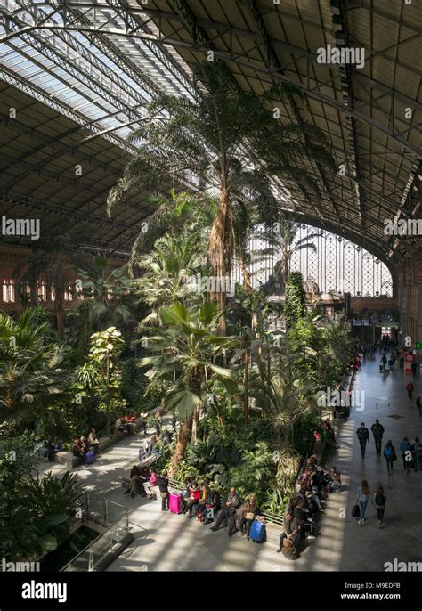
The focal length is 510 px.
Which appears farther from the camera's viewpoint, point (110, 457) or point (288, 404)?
point (110, 457)

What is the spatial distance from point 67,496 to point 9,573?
3.92 m

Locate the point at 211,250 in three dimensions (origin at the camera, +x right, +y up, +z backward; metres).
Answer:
(0.01, 1.48, -13.91)

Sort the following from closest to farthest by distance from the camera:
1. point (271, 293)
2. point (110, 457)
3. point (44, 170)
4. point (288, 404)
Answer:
point (288, 404), point (110, 457), point (44, 170), point (271, 293)

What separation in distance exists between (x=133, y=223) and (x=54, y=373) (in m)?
43.5

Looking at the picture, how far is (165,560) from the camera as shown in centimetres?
945

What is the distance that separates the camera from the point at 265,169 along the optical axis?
14.7 m

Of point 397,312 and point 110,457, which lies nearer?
point 110,457

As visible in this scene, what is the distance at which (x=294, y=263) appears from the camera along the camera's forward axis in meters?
55.7

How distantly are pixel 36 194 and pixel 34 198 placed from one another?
17.1 inches

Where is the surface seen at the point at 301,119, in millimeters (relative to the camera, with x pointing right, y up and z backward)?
(3626, 7449, -20625)

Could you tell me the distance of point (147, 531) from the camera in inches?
421

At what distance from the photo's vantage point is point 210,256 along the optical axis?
1398 centimetres

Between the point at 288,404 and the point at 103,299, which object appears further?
the point at 103,299

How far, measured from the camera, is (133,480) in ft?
41.2

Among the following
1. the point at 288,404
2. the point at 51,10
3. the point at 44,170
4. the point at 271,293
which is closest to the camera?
the point at 288,404

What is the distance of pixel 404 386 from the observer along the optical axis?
27.0m

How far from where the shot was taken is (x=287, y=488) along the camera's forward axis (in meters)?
11.5

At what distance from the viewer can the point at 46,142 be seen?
30.4 meters

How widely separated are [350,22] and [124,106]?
2006 centimetres

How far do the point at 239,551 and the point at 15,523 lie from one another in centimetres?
413

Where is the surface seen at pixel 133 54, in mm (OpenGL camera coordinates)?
(-3517, 11314, -23203)

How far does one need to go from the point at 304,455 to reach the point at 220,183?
26.1 feet
